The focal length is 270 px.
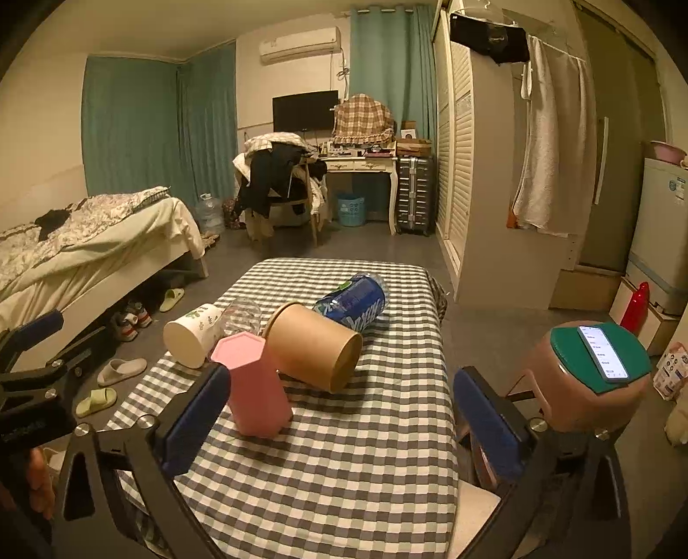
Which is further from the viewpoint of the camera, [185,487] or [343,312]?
[343,312]

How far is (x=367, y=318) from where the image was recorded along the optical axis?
355mm

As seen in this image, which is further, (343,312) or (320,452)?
(343,312)

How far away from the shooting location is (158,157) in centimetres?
251.6

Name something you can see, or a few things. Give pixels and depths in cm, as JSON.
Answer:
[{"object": "brown paper cup", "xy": [317, 351], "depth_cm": 25.3}]

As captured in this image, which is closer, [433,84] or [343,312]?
[343,312]

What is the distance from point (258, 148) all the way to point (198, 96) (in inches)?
90.99

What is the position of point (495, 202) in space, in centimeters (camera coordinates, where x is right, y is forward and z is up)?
(69.6, 106.1, 35.9)

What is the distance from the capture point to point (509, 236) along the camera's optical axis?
1.11 m

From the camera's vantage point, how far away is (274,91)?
2.36 m

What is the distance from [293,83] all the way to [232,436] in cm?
309.4

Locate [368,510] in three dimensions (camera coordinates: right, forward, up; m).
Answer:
(0.020, 0.156, -0.185)

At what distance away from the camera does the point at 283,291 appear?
1.622ft

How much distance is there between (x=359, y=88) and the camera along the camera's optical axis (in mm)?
2195

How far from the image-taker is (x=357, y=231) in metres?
2.45

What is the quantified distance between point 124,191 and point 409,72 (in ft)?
10.63

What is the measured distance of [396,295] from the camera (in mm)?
465

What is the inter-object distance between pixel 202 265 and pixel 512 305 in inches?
77.03
